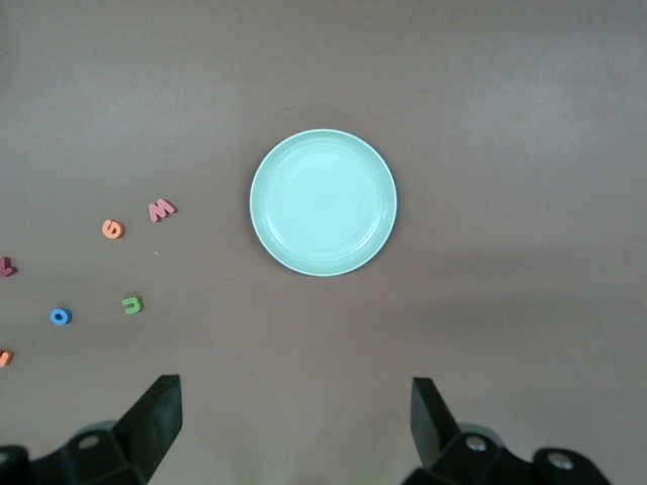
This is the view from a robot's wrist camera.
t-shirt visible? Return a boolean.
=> False
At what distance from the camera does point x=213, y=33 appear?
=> 510 millimeters
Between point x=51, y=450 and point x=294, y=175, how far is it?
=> 587 millimeters
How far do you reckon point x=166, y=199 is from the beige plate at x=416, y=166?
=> No beige plate visible
